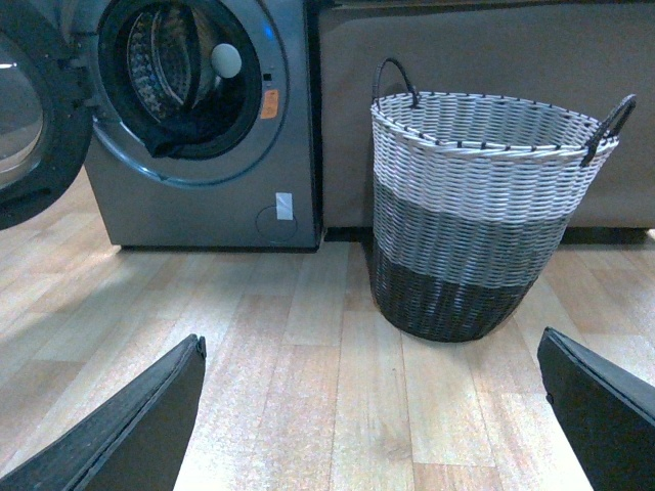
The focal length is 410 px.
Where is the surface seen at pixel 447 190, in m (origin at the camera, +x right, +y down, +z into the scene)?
(0.200, -0.100, 0.681)

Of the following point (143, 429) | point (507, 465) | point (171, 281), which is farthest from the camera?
point (171, 281)

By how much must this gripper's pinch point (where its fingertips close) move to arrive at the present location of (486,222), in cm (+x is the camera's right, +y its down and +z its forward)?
(26.0, -7.0, 58.7)

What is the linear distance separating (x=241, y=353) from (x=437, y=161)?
1.778 ft

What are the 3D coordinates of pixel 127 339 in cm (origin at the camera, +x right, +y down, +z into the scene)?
(-44.4, 19.7, 89.7)

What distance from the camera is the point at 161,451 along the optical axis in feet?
0.264

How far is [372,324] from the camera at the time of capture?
91.2cm

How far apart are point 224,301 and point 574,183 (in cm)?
76.4

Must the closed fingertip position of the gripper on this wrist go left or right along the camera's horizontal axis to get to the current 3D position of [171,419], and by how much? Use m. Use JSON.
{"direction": "left", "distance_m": 0.040}

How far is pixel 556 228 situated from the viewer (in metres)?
0.704

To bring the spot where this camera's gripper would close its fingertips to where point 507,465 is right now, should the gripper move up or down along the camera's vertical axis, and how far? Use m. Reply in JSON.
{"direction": "down", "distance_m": 0.309}

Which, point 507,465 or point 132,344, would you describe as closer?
point 507,465

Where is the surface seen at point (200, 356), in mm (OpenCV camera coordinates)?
(-31, 26, 99)

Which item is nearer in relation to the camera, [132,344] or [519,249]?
[519,249]

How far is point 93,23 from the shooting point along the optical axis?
0.820 meters

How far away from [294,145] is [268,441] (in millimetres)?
619

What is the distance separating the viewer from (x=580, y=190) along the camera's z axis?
2.192 feet

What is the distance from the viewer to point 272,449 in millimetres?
654

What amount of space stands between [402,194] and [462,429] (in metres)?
0.417

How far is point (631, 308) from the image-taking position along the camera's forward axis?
0.927 m

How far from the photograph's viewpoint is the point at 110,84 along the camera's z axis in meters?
0.877

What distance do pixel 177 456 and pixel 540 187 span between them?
68.3 centimetres

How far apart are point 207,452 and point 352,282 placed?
0.527m

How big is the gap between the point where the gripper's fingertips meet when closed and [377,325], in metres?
0.828

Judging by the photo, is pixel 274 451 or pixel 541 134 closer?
pixel 274 451

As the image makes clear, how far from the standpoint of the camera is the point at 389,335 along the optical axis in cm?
88.8

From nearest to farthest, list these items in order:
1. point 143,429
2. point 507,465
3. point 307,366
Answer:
point 143,429
point 507,465
point 307,366
